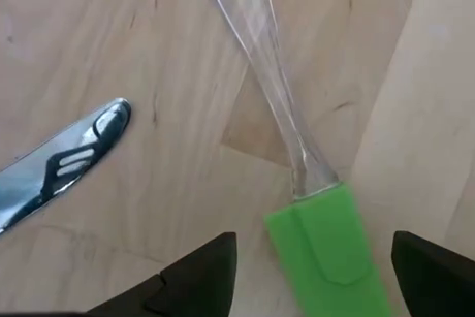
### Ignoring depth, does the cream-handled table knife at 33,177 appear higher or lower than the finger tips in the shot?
higher

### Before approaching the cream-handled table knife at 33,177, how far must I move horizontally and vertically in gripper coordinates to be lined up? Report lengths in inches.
left by 3.7 and up by 0.8

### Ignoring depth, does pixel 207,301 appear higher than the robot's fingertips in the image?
no

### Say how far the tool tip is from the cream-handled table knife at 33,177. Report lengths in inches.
3.8

